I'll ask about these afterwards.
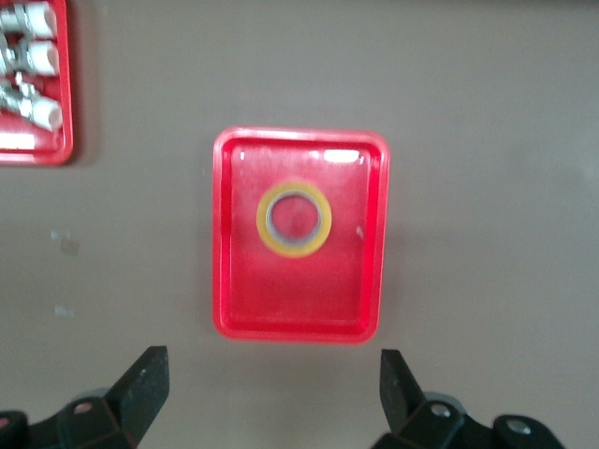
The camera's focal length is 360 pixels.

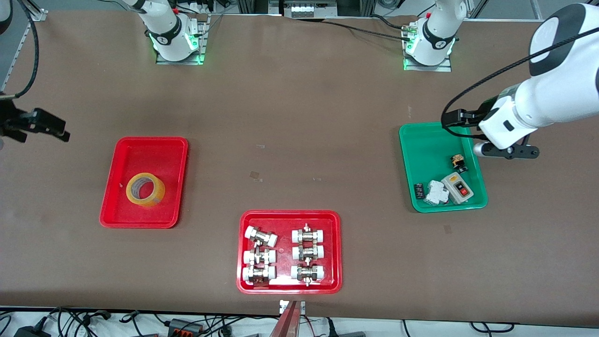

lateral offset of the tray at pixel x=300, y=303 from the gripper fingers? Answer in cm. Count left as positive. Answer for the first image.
-1.1

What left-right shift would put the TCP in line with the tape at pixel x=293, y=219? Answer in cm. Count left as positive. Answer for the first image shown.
-0.1

